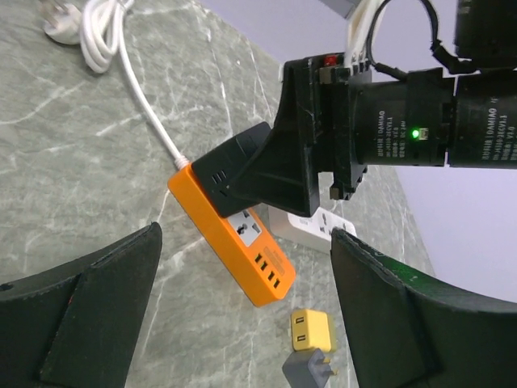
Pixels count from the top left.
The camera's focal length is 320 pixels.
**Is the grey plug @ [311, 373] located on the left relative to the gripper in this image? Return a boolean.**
false

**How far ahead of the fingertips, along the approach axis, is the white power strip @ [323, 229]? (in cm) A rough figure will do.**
15

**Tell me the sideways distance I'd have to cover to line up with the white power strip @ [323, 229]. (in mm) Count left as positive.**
-91

